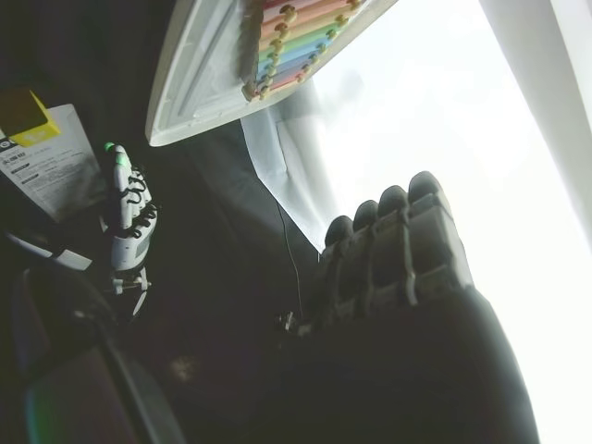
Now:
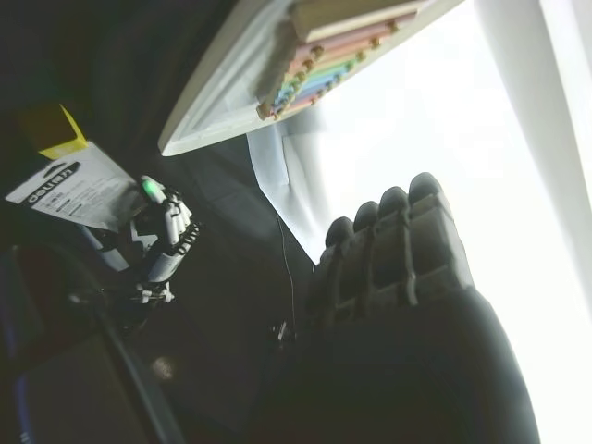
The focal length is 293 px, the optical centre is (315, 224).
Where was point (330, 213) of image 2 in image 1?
[331, 198]
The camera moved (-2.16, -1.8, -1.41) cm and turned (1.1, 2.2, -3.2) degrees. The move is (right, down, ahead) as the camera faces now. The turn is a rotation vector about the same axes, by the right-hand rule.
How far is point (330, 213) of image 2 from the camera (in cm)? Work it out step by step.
Same point in image 1: (331, 198)
Lens distortion: small
With the camera's turn undone = (331, 198) rotated by (-1.1, -2.2, 3.2) degrees = (321, 204)
Parallax in x = 321 - 330 = -9 px, too small to triangulate
Depth ≈ 65.3 cm
